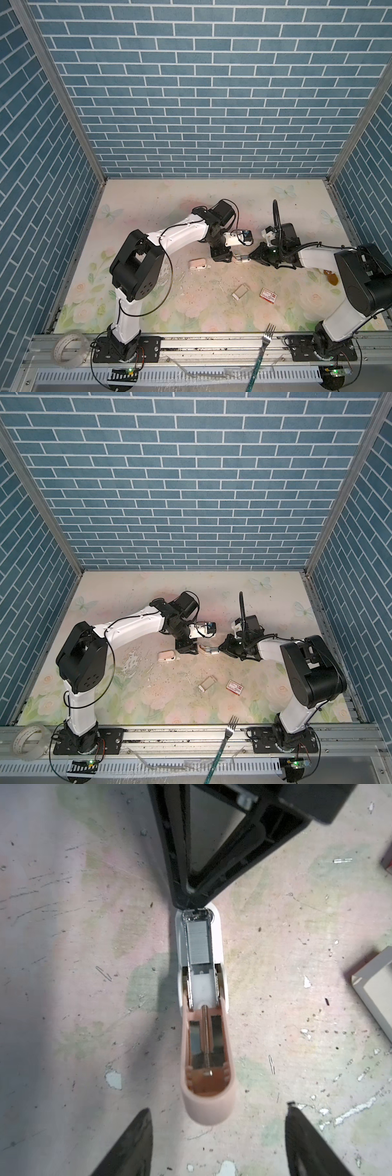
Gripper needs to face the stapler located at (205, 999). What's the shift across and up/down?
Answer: 0.005 m left, 0.017 m up
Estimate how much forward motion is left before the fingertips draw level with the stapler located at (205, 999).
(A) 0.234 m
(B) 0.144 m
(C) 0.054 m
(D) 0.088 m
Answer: C
